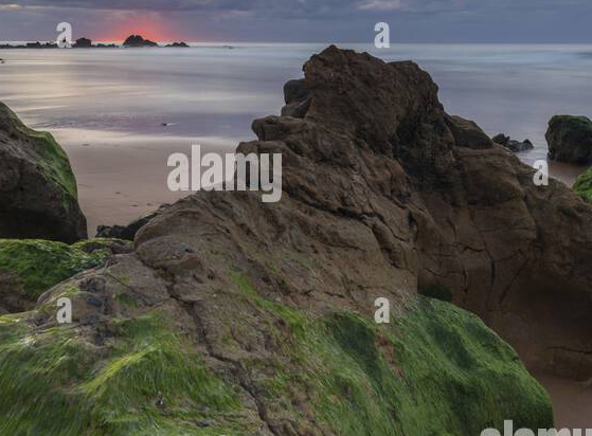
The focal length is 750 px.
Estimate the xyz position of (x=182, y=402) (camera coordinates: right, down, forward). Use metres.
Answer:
(-0.50, 0.81, 3.22)

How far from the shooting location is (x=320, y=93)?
21.3 feet

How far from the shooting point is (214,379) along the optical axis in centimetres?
346

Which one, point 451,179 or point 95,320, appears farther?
point 451,179

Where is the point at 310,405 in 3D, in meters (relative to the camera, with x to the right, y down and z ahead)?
(0.07, 0.92, 3.68)

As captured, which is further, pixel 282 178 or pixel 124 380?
pixel 282 178

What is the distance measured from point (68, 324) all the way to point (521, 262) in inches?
197

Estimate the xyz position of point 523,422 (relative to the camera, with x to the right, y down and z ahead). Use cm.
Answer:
(146, 133, 499)

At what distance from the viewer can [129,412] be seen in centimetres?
301

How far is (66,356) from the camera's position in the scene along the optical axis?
324 centimetres

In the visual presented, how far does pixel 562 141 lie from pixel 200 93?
29.0 metres

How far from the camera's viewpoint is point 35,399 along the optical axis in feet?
10.1

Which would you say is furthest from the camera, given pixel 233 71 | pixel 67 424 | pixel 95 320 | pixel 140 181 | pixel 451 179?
pixel 233 71

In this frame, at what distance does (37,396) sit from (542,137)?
95.8 feet

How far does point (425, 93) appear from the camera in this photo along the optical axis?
7.19 meters

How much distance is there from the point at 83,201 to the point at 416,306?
29.6 feet

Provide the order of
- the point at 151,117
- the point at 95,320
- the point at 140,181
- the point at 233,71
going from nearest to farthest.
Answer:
the point at 95,320
the point at 140,181
the point at 151,117
the point at 233,71

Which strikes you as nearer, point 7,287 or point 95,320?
point 95,320

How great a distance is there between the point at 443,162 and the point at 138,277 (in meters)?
4.11

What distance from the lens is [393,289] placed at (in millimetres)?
5309

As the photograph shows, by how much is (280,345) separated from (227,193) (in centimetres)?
135

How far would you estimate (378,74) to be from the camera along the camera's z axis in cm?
671

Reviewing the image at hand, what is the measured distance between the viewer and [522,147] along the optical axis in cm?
2639
